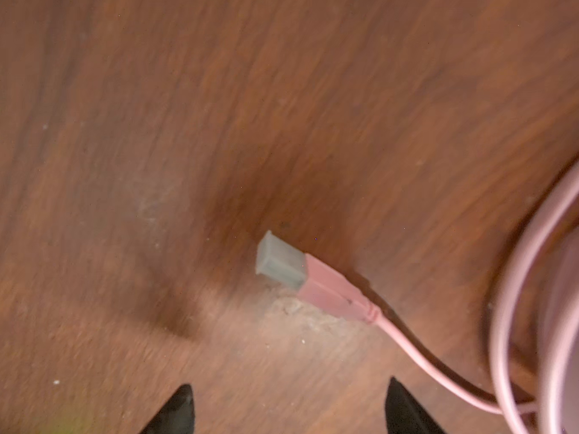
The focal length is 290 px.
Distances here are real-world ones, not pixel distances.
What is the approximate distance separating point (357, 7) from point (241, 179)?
0.180ft

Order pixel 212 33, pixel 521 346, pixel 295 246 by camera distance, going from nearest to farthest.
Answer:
pixel 212 33, pixel 295 246, pixel 521 346

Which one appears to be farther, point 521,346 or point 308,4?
point 521,346

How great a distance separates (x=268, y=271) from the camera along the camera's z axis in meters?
0.090

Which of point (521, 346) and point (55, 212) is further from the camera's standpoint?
point (521, 346)

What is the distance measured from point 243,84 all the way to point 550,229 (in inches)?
4.39

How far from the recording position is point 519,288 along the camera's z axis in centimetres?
10.5

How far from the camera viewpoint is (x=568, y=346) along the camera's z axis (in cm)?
8.3

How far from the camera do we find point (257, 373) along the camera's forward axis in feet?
0.386

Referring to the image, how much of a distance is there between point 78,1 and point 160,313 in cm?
8.8

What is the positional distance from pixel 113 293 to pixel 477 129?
0.132 m

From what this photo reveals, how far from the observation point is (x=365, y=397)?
0.129m

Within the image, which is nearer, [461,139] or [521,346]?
[461,139]

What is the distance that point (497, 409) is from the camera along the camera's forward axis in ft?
0.447

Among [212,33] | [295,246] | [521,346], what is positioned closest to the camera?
[212,33]

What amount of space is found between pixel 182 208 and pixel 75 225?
0.033 metres

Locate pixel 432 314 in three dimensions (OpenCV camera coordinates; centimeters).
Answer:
(5.9, 3.8, 11.6)

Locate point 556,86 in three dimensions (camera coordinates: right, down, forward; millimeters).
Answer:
(84, -38, 92)

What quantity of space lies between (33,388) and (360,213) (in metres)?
0.138

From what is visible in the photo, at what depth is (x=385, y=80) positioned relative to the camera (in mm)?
87

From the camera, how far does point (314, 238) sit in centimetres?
10.1

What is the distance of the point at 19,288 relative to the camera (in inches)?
3.74

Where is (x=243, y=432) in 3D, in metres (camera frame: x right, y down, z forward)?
(-0.021, 0.093, 0.128)
